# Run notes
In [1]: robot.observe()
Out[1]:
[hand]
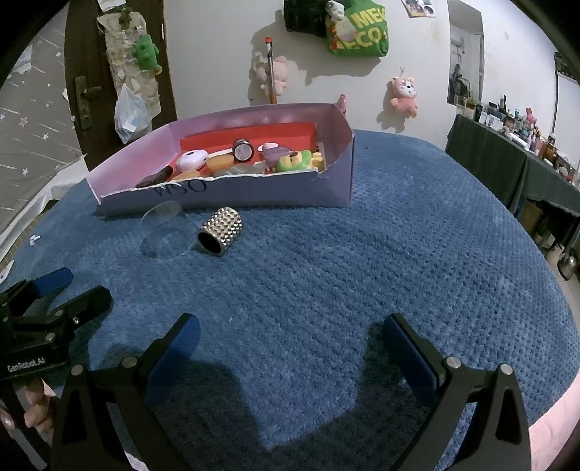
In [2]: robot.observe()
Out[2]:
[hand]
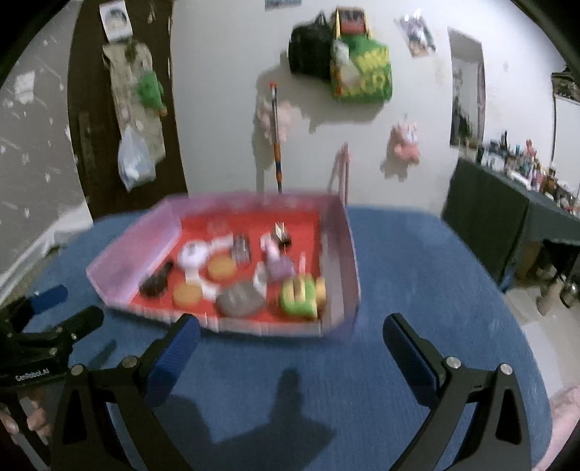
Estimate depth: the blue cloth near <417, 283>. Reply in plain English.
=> About 25.5 centimeters.
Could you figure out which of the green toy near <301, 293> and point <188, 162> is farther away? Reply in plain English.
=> My answer is point <188, 162>.
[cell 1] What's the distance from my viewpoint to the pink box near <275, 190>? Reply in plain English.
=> Its depth is about 18.3 centimeters.
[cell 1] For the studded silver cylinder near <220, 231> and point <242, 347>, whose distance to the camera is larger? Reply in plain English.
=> The studded silver cylinder near <220, 231>, it's more distant.
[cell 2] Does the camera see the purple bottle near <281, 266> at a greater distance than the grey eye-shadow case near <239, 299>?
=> yes
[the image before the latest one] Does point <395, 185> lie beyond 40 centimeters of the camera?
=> no
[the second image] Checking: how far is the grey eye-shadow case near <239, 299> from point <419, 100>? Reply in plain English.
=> Best guess: 140.0 centimeters.
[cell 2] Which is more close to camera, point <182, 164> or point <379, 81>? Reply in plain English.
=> Point <379, 81> is closer.
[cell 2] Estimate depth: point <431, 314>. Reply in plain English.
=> It's about 21.1 centimeters away.
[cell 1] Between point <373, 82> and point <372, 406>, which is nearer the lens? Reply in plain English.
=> Point <372, 406> is closer to the camera.
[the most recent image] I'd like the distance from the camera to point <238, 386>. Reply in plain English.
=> Somewhere near 16.5 centimeters.
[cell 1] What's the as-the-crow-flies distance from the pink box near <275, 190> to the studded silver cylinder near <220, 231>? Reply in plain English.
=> About 6.1 centimeters.
